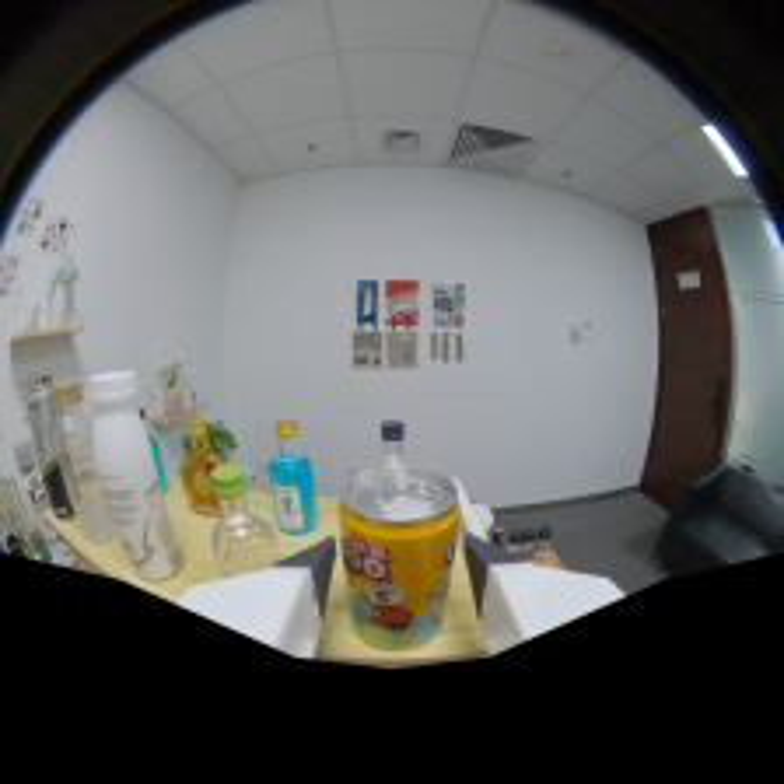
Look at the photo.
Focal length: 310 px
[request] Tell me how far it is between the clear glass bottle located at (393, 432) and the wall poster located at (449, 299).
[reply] 179.7 centimeters
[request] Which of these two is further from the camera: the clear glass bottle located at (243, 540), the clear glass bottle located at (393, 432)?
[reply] The clear glass bottle located at (393, 432)
